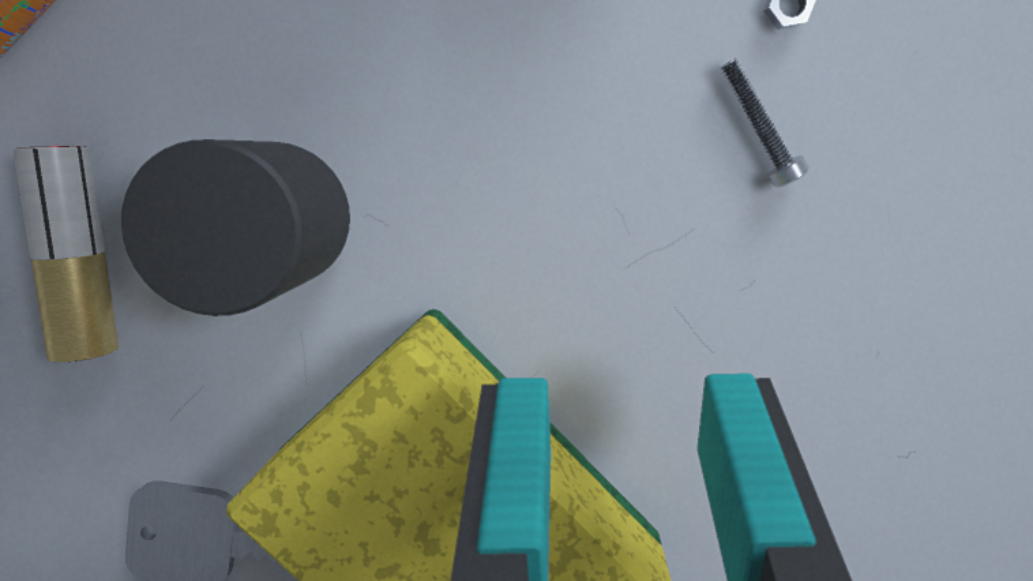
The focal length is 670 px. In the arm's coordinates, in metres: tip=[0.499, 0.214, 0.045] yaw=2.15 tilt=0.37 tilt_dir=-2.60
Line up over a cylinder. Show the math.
Cylinder: pixel (232, 222)
Going straight down, the gripper lands at: (609, 351)
Offset right in the picture: about -0.077 m
Offset up in the picture: about 0.039 m
Picture right, in the arm's axes = (cos(yaw), sin(yaw)) = (cos(2.15), sin(2.15)) = (-0.547, 0.837)
Picture up, in the arm's axes = (-sin(yaw), cos(yaw)) = (-0.837, -0.547)
Move = offset right * picture right + offset up * picture up = -0.077 * (-0.547, 0.837) + 0.039 * (-0.837, -0.547) = (0.009, -0.086) m
Target = tip + move = (0.499, 0.214) + (0.009, -0.086) = (0.508, 0.128) m
Distance to move = sqrt(0.009^2 + (-0.086)^2) = 0.086 m
Lined up already (within 0.02 m)? 0.086 >= 0.02, so no
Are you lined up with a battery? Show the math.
Battery: pixel (67, 251)
Going straight down, the gripper lands at: (609, 351)
Offset right in the picture: about -0.126 m
Offset up in the picture: about 0.031 m
Picture right, in the arm's axes = (cos(yaw), sin(yaw)) = (cos(2.15), sin(2.15)) = (-0.547, 0.837)
Picture up, in the arm's axes = (-sin(yaw), cos(yaw)) = (-0.837, -0.547)
Move = offset right * picture right + offset up * picture up = -0.126 * (-0.547, 0.837) + 0.031 * (-0.837, -0.547) = (0.043, -0.122) m
Target = tip + move = (0.499, 0.214) + (0.043, -0.122) = (0.542, 0.092) m
Distance to move = sqrt(0.043^2 + (-0.122)^2) = 0.129 m
Lined up (within 0.02 m)? 0.129 >= 0.02, so no
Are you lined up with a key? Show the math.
Key: pixel (184, 533)
Going straight down, the gripper lands at: (609, 351)
Offset right in the picture: about -0.112 m
Offset up in the picture: about -0.046 m
Picture right, in the arm's axes = (cos(yaw), sin(yaw)) = (cos(2.15), sin(2.15)) = (-0.547, 0.837)
Picture up, in the arm's axes = (-sin(yaw), cos(yaw)) = (-0.837, -0.547)
Move = offset right * picture right + offset up * picture up = -0.112 * (-0.547, 0.837) + (-0.046) * (-0.837, -0.547) = (0.100, -0.069) m
Target = tip + move = (0.499, 0.214) + (0.100, -0.069) = (0.599, 0.145) m
Distance to move = sqrt(0.100^2 + (-0.069)^2) = 0.121 m
Lined up (within 0.02 m)? 0.121 >= 0.02, so no
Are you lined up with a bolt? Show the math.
Bolt: pixel (765, 128)
Going straight down, the gripper lands at: (609, 351)
Offset right in the picture: about 0.038 m
Offset up in the picture: about 0.056 m
Picture right, in the arm's axes = (cos(yaw), sin(yaw)) = (cos(2.15), sin(2.15)) = (-0.547, 0.837)
Picture up, in the arm's axes = (-sin(yaw), cos(yaw)) = (-0.837, -0.547)
Move = offset right * picture right + offset up * picture up = 0.038 * (-0.547, 0.837) + 0.056 * (-0.837, -0.547) = (-0.068, 0.001) m
Target = tip + move = (0.499, 0.214) + (-0.068, 0.001) = (0.431, 0.215) m
Distance to move = sqrt((-0.068)^2 + 0.001^2) = 0.068 m
Lined up (within 0.02 m)? 0.068 >= 0.02, so no
